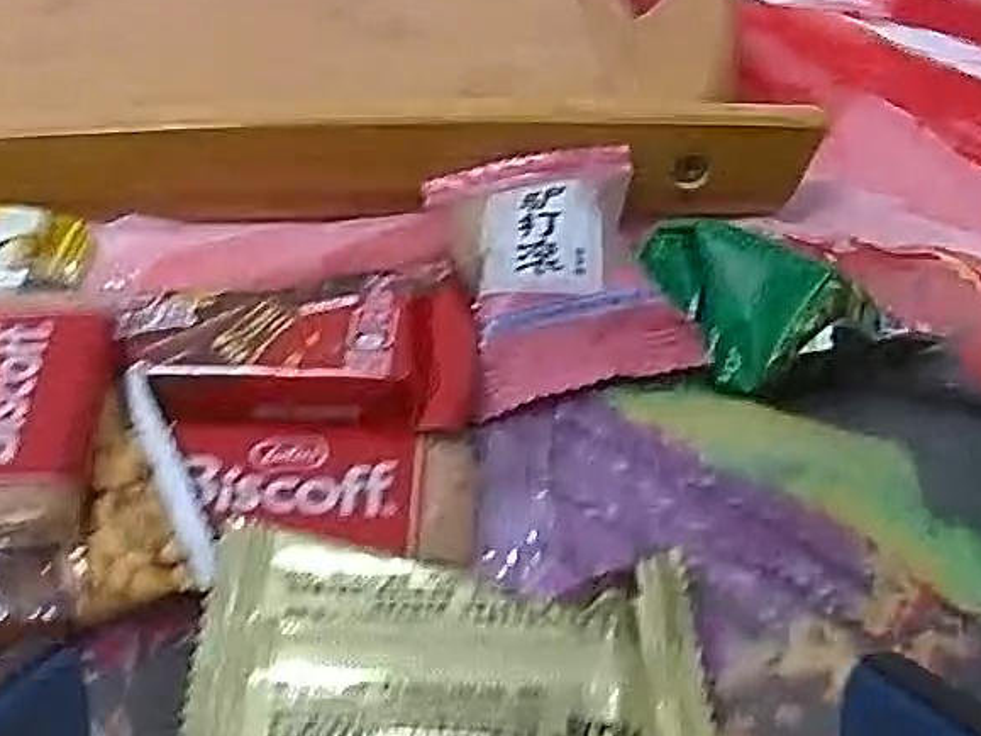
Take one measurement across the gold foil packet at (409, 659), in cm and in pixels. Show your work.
Real size ≈ 7.6 cm
Endpoints: (197, 649), (701, 675)
Size in pixels = √((701 − 197)² + (675 − 649)²) = 505 px
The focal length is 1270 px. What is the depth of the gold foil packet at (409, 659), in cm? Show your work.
Depth = focal length × real size ÷ size in pixels = 1270 × 7.6 ÷ 505 = 19.1 cm
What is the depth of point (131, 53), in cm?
36.7
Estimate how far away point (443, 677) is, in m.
0.180
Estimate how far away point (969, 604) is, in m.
0.200
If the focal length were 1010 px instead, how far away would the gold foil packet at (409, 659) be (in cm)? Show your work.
Depth = focal length × real size ÷ size in pixels = 1010 × 7.6 ÷ 505 = 15.2 cm
